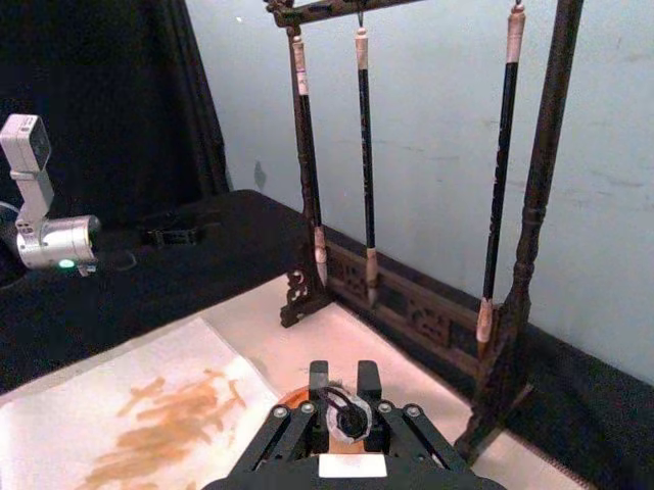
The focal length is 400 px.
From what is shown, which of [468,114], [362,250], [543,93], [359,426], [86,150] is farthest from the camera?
[86,150]

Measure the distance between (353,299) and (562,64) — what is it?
298 mm

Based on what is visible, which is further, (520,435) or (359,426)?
(520,435)

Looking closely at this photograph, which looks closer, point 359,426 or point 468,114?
point 359,426

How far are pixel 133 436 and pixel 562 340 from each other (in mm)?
445

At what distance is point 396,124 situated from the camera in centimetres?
52.8

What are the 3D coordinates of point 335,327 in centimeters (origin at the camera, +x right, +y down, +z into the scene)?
(1.4, 9.9, 48.8)

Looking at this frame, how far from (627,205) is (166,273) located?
2.029 feet

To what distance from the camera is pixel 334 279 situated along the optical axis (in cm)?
47.0

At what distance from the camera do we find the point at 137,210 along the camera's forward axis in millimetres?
1044

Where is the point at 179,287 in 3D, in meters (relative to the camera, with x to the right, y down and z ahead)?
(-0.223, 0.065, 0.617)

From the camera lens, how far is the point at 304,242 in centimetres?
47.7

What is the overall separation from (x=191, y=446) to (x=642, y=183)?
1.455ft

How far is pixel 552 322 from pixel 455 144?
0.224 meters

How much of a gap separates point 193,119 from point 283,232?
48.0 centimetres

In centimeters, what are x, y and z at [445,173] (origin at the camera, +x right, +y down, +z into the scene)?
(14.7, -8.9, 49.1)

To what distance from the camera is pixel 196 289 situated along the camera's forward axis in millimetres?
605

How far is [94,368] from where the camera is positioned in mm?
466

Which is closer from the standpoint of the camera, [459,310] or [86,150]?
[459,310]

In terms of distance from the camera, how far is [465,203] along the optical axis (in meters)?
0.481

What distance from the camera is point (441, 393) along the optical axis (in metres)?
0.382

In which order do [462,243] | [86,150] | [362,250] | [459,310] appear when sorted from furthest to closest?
1. [86,150]
2. [362,250]
3. [462,243]
4. [459,310]

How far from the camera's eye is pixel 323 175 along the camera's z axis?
0.718 m
